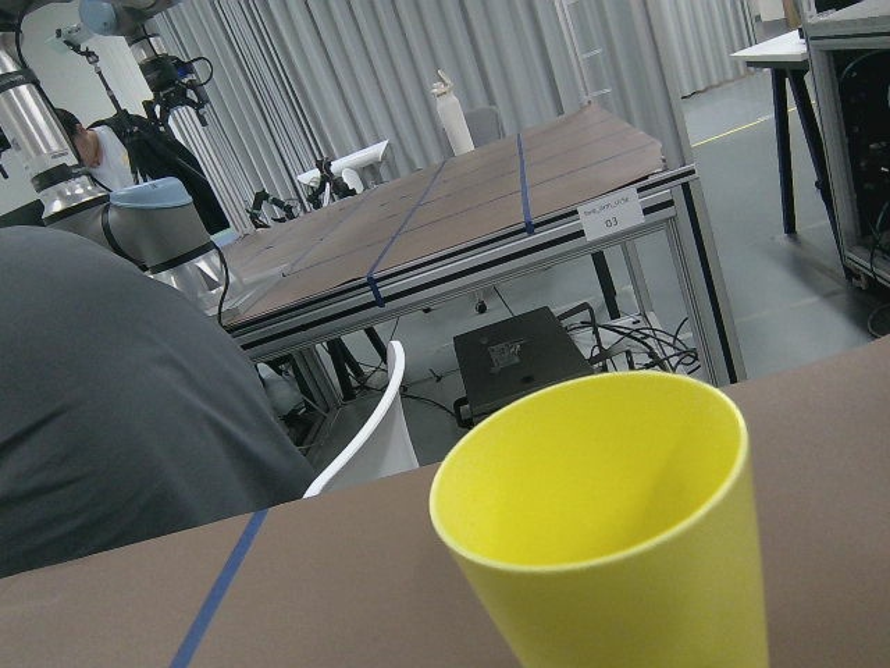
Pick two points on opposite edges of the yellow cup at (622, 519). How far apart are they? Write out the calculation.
True size ≈ 7.8 cm
Endpoints: (431, 519), (757, 519)
Size in the image = 757 − 431 = 326 px
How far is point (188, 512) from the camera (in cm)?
64.0
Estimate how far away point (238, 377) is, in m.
0.781
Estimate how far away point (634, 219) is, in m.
0.885
